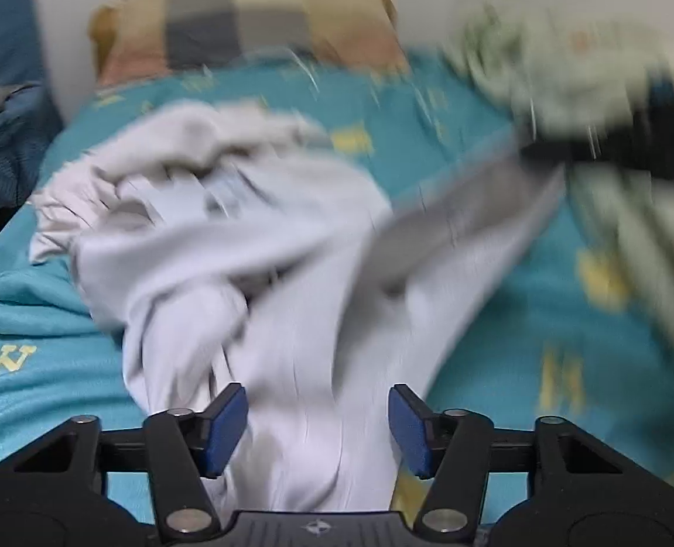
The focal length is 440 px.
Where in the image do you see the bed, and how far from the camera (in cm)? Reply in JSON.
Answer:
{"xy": [22, 385], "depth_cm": 25.3}

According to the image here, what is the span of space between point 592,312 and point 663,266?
0.081m

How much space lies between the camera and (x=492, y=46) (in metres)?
0.758

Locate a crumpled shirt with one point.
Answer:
[256,256]

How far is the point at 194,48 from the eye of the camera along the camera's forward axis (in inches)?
35.63

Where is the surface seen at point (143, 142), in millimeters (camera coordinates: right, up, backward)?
(-180, 125, -376)

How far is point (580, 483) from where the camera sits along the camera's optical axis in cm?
6.4

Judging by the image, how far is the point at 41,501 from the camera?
0.054m

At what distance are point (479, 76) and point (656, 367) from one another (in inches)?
26.78

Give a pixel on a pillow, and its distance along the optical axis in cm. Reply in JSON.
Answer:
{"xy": [250, 22], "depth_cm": 93.9}

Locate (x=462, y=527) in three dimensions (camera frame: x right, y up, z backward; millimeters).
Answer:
(20, -39, -58)

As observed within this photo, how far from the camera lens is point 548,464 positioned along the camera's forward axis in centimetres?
7.5

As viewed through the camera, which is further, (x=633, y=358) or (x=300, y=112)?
(x=300, y=112)

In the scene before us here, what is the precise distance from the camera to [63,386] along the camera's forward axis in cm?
25.5

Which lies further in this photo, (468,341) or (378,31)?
(378,31)

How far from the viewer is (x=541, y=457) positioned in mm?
79

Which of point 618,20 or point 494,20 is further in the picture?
point 494,20

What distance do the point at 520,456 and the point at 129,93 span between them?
962mm

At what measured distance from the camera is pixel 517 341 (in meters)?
0.320

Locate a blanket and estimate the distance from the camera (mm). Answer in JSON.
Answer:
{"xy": [578, 69], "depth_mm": 496}

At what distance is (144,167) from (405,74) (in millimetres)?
727
